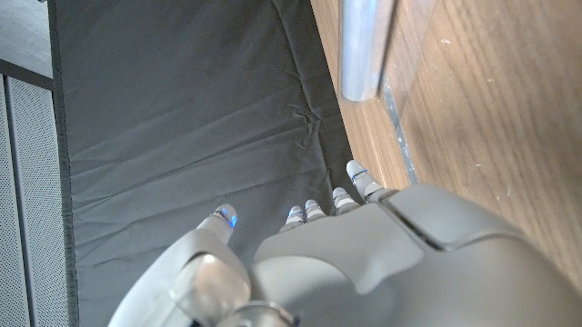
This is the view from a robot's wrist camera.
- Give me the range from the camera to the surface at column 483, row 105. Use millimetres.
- 126 millimetres
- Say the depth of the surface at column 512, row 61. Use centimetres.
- 10.4 centimetres
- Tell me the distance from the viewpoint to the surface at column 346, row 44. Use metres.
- 0.222 metres
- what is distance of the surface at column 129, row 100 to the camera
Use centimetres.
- 62.4 centimetres
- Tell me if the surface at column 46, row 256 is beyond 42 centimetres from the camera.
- Yes
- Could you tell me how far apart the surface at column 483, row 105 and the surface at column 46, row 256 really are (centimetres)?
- 96.4 centimetres
